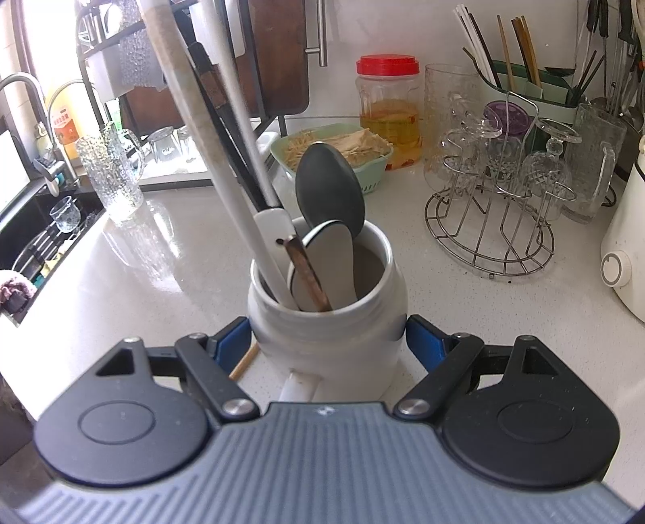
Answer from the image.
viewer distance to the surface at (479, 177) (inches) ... 11.9
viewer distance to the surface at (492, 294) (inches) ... 9.9
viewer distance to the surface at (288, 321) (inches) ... 4.2
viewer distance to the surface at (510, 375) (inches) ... 2.4
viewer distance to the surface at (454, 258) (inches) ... 11.4
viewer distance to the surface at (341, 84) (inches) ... 17.6
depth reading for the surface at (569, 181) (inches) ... 9.7
